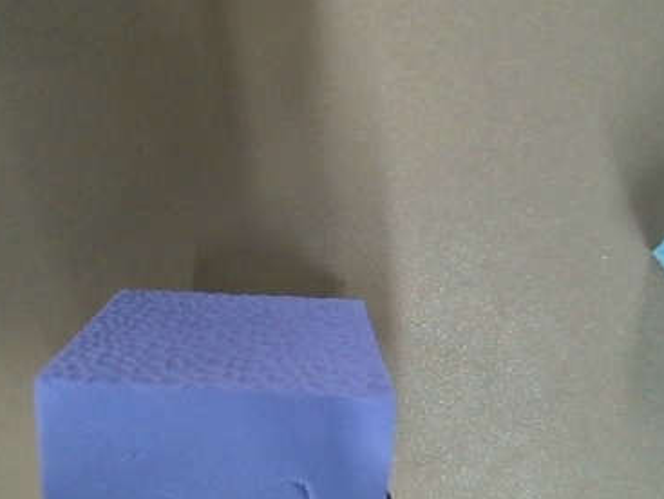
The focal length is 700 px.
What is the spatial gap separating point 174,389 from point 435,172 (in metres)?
0.10

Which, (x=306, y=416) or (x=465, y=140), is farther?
(x=465, y=140)

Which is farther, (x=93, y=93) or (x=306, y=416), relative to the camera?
(x=93, y=93)

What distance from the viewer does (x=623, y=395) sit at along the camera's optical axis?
0.19 m

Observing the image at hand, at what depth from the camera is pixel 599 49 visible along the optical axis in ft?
0.59

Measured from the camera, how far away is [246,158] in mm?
179

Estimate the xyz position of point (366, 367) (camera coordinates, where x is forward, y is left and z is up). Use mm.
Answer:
(124, -6, -21)

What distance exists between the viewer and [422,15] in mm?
176

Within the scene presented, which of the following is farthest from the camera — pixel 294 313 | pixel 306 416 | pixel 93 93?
pixel 93 93

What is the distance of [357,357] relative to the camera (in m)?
0.13

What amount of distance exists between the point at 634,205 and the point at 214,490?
0.431 feet

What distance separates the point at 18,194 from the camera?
177 mm

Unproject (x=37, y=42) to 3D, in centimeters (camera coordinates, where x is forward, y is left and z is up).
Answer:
(17.2, 7.5, 5.3)

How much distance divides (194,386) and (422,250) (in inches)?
3.59

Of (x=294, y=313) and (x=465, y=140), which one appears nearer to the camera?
(x=294, y=313)

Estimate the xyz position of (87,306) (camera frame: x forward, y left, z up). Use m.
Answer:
(0.182, 0.065, -0.015)

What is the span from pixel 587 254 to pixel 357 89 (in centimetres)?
7.3

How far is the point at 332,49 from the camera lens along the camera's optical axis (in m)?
0.18

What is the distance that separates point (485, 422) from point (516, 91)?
87mm

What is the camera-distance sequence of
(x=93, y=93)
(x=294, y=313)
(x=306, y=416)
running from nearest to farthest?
1. (x=306, y=416)
2. (x=294, y=313)
3. (x=93, y=93)

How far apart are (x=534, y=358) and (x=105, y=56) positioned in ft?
0.45

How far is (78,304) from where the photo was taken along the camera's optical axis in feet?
0.60

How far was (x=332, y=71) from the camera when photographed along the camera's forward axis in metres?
0.18
